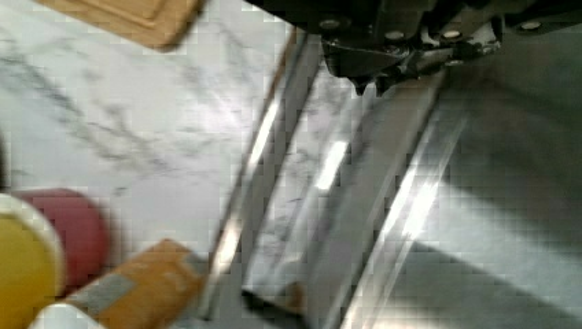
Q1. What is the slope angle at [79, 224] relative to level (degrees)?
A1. ~88°

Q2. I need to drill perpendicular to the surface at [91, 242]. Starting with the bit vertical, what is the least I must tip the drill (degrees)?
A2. ~89°

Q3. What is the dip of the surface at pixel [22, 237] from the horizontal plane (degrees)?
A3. ~84°

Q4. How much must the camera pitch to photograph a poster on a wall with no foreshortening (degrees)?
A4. ~83°

